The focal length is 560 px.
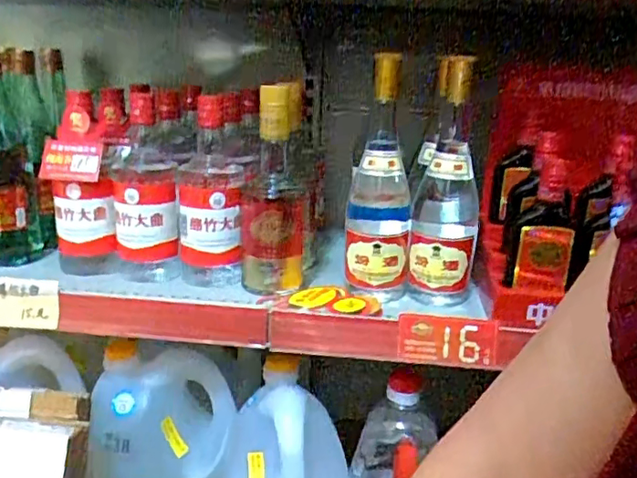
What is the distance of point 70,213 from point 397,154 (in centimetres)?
39.6

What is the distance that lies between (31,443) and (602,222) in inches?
24.63

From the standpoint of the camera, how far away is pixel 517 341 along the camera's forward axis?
56.4 cm

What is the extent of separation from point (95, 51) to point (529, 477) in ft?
2.663

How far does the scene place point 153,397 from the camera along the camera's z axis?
2.265 feet

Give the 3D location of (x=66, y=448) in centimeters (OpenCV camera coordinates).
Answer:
(-25.9, 21.5, 57.5)

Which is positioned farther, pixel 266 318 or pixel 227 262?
pixel 227 262

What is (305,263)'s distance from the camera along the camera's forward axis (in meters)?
0.708

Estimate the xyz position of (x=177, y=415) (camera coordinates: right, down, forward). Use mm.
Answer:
(-175, 219, 694)

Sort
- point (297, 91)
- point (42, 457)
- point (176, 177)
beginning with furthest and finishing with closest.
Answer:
point (297, 91) → point (176, 177) → point (42, 457)

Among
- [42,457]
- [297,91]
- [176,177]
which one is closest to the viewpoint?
[42,457]

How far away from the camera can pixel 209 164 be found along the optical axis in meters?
0.675

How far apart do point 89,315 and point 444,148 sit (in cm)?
42.9

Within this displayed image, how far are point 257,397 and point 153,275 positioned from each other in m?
0.195

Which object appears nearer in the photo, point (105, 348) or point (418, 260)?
point (418, 260)

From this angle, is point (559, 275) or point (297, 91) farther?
point (297, 91)

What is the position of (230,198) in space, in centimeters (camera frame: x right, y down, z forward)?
(-10.2, -4.7, 65.0)

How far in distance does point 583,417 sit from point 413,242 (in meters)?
0.388

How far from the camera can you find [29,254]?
74.9 cm

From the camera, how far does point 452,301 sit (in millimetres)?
656

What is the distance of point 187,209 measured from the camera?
0.656 meters

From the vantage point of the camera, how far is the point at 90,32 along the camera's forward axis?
0.774 metres

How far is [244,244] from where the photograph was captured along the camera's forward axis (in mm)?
670
